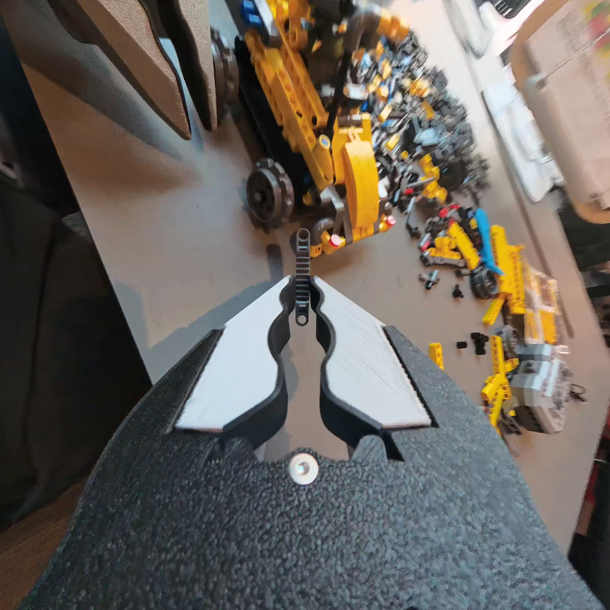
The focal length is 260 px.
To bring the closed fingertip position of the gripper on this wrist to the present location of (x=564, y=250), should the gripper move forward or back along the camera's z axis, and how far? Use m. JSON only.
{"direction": "forward", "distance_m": 0.358}

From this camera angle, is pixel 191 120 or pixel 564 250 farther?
pixel 564 250

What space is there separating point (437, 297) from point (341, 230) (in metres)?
0.150

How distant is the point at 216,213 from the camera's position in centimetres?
16.3

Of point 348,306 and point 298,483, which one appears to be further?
point 348,306

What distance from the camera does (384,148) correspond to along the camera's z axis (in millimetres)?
257

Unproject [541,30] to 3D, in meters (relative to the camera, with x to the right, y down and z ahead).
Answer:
(0.305, -0.354, 0.330)

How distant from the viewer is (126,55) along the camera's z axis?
0.347 feet

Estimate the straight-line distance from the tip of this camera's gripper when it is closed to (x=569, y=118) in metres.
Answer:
0.500

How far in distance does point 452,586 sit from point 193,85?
0.649ft

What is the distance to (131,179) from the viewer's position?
0.464 feet

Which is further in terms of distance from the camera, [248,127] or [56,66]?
[248,127]

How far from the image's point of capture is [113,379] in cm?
21.3

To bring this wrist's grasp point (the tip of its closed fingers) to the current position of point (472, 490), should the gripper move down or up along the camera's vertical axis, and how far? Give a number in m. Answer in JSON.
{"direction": "down", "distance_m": 0.052}

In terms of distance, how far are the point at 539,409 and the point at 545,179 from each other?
500 millimetres

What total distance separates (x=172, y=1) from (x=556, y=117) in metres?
0.496

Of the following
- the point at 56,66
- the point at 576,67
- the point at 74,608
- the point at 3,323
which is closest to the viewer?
the point at 74,608

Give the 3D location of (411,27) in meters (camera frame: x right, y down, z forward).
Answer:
(0.146, -0.379, 0.349)

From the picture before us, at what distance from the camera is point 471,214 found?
324 millimetres

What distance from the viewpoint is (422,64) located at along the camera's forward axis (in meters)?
0.332

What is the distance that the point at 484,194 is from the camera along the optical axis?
369mm

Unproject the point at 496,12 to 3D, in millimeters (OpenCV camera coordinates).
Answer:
(1223, -1865, 1632)

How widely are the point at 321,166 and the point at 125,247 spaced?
0.381 feet

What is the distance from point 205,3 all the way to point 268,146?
0.210 feet

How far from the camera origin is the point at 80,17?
9.7 centimetres

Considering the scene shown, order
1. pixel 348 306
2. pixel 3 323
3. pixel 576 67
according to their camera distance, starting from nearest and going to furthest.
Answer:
pixel 348 306 < pixel 3 323 < pixel 576 67

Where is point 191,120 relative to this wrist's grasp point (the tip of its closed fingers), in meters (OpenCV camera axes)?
(-0.073, -0.106, 0.013)
